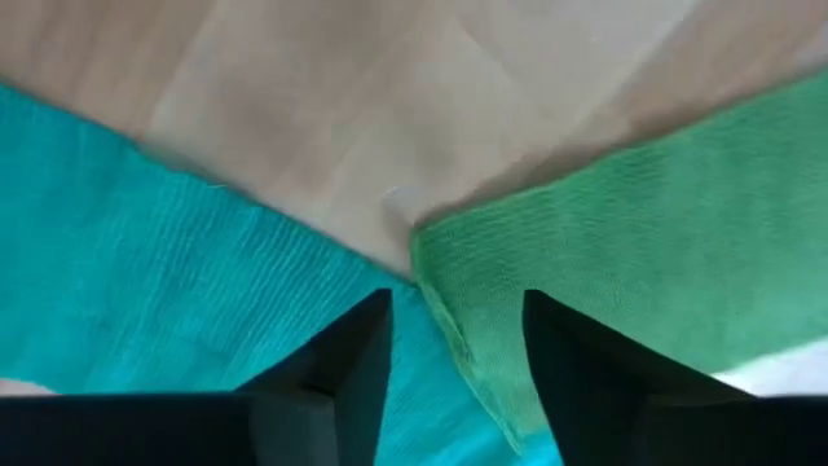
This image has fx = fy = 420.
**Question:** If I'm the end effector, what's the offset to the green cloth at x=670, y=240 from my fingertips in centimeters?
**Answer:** Right 6.7 cm, up 0.9 cm and forward 2.5 cm

